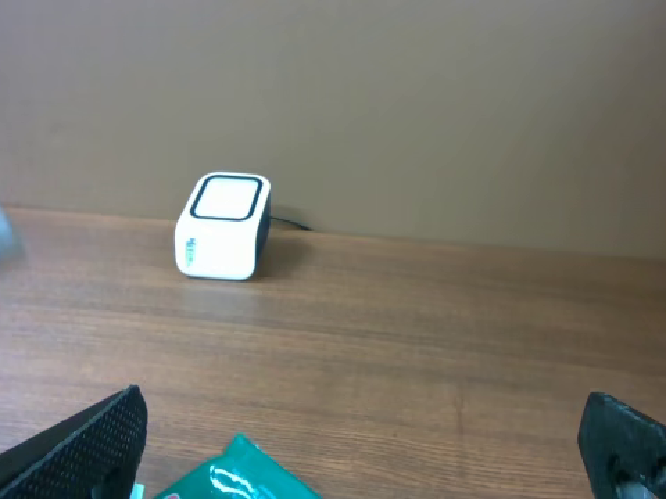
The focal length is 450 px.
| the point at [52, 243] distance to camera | 58.3 centimeters |
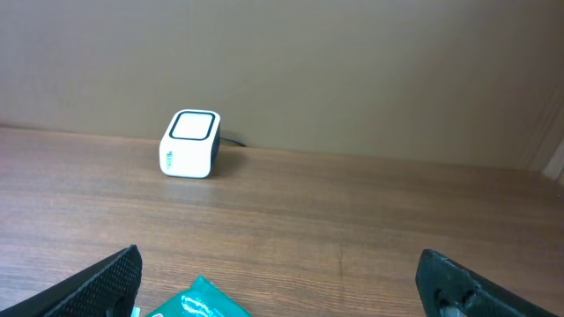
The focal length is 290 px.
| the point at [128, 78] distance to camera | 59.7 centimeters |
